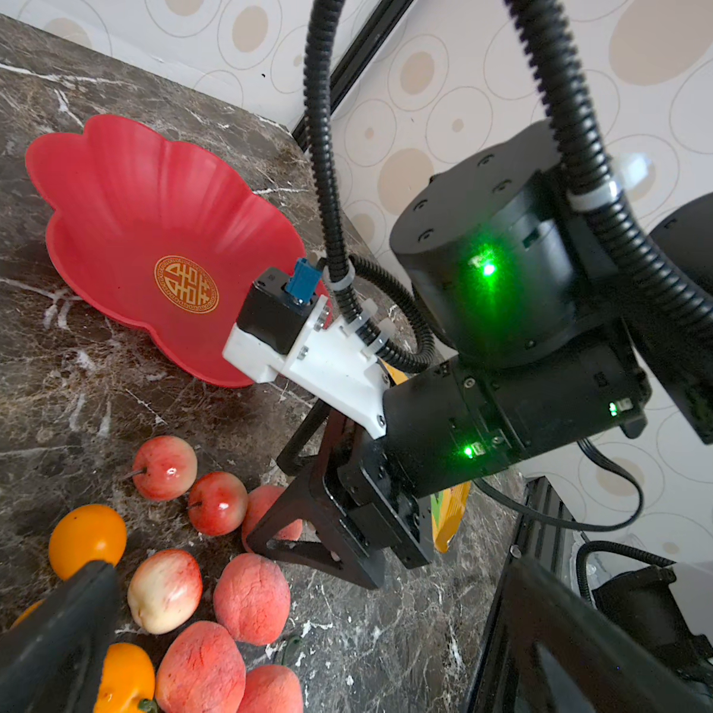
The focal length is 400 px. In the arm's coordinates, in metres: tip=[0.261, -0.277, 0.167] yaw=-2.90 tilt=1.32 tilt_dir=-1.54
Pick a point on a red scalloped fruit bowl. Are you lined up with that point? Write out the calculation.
Red scalloped fruit bowl: at (165, 236)
Where the gripper would land if it went straight down: (90, 676)
Offset right in the picture ≈ -0.047 m, after correcting for the viewing angle (in raw pixels, the point is right of the landing spot)
Offset up in the picture ≈ 0.302 m
Picture right, in the arm's axes = (cos(yaw), sin(yaw)) = (cos(-2.90), sin(-2.90)) = (-0.971, -0.239)
Picture up, in the arm's axes = (-sin(yaw), cos(yaw)) = (0.239, -0.971)
Move = offset right × picture right + offset up × picture up = -0.047 × (-0.971, -0.239) + 0.302 × (0.239, -0.971) = (0.118, -0.282) m
Target = tip + move = (0.261, -0.277) + (0.118, -0.282) = (0.379, -0.559) m
Distance to move = √(0.118² + (-0.282)²) = 0.306 m
Lined up (within 0.02 m)? 0.306 ≥ 0.02, so no
